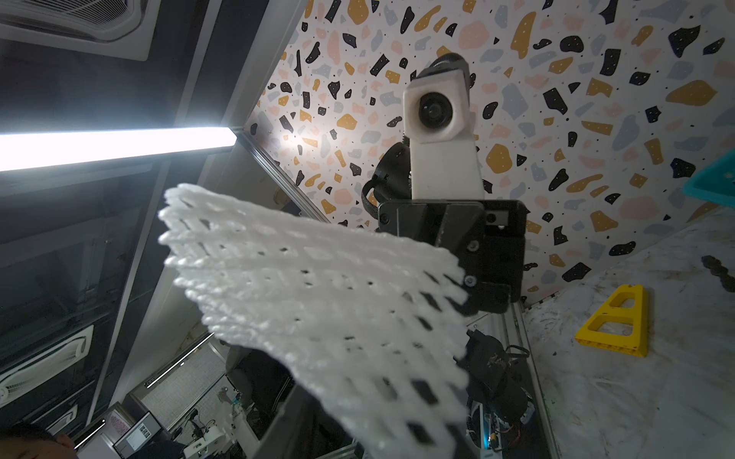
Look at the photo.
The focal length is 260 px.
<question>How far away from the viewer does the surface at column 195, row 82 sit?</question>
<answer>~185.8 centimetres</answer>
<question>I wonder if the surface at column 57, row 60 is further away from the camera than the surface at column 530, row 134.</question>
<answer>yes</answer>
<question>How do the surface at column 458, row 223 and the surface at column 244, row 439 compare, which is closer to the camera?</question>
<answer>the surface at column 458, row 223</answer>
